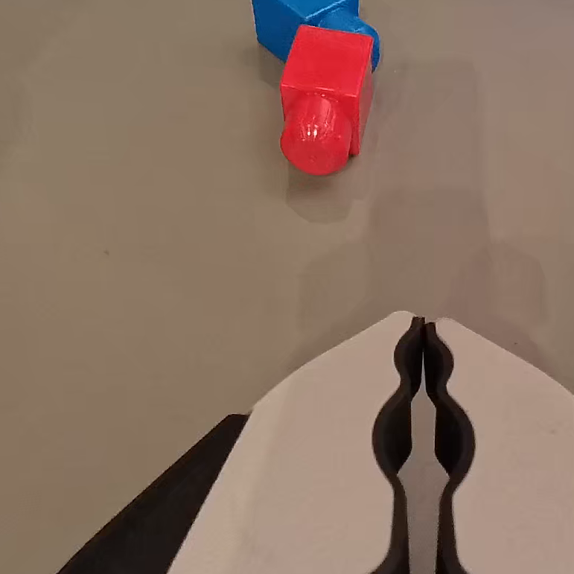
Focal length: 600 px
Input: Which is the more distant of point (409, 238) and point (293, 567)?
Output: point (409, 238)
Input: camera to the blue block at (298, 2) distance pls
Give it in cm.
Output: 27.7
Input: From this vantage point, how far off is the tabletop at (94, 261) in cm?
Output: 24.8
